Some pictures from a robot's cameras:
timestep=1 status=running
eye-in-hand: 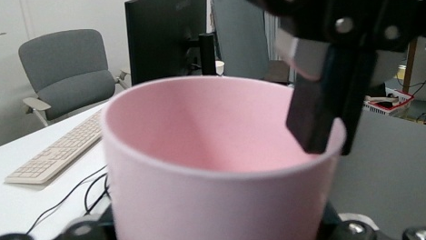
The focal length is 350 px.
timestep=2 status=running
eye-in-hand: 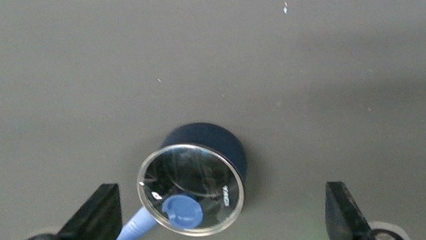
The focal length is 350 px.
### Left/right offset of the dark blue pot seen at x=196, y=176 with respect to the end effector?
Maybe 2.7 in left.

